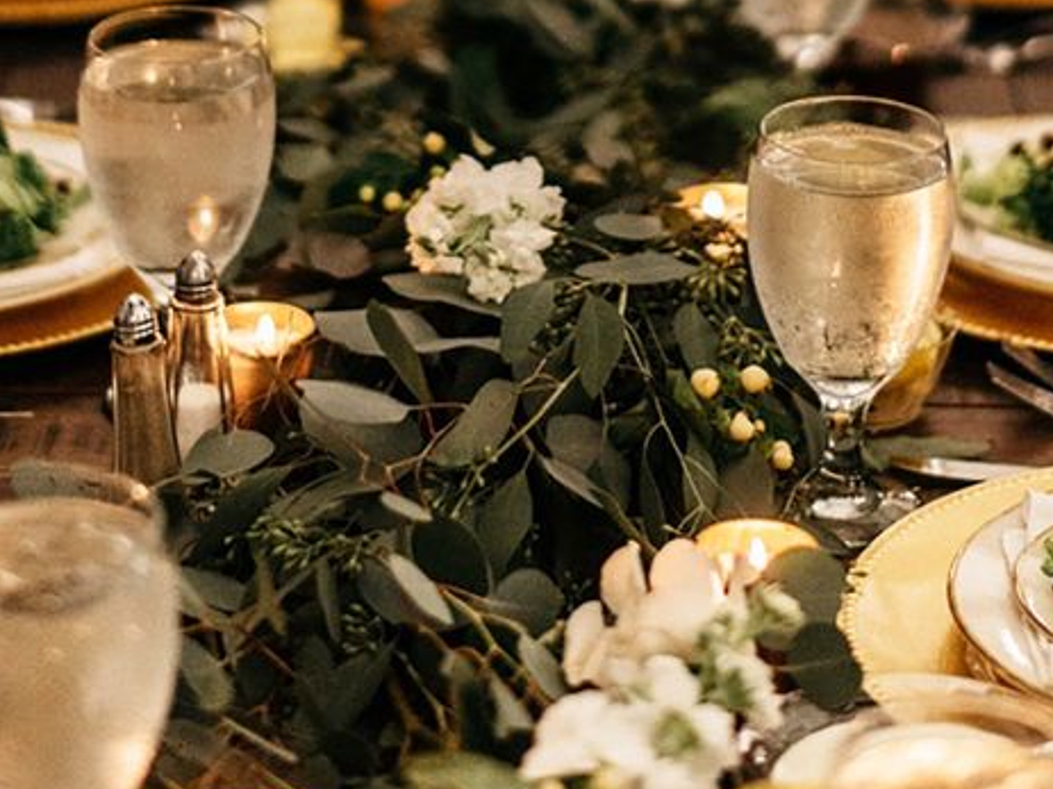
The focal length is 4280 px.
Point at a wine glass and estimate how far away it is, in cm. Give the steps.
Location: (849, 273)
Endpoints: (849, 96), (849, 546)
Apparent size = 546 − 96 = 450 px
Real size ≈ 18.6 cm
Distance from the camera = focal length × real size / apparent size = 4280 × 18.6 / 450 = 176.9 cm
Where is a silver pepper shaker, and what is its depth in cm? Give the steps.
Location: (199, 351)
Endpoints: (194, 444), (196, 251)
Apparent size = √((196 − 194)² + (444 − 251)²) = 193 px
Real size ≈ 8.1 cm
Distance from the camera = focal length × real size / apparent size = 4280 × 8.1 / 193 = 179.6 cm
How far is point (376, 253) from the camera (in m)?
2.00
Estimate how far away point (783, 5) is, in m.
2.21
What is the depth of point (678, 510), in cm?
178.7
